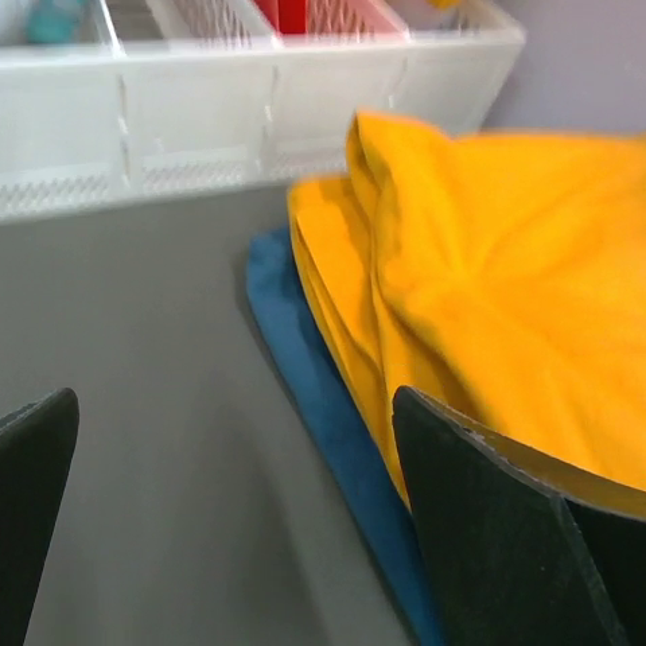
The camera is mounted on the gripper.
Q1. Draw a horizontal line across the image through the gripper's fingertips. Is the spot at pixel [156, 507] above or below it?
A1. In the image, the spot at pixel [156, 507] is below the gripper's fingertips.

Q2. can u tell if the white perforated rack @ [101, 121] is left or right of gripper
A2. In the photo, the white perforated rack is found to the left of the gripper.

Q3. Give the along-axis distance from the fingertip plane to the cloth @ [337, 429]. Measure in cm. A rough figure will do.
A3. The along-axis distance from the fingertips to the cloth @ [337, 429] works out to 3 cm.

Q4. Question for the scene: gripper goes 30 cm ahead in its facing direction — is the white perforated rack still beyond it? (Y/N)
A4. N

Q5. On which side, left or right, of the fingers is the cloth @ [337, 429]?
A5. To grasp the cloth @ [337, 429], the jaws have to slide right.

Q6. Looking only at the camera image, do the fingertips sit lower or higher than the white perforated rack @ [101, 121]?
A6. The fingertips are lower in the camera image.

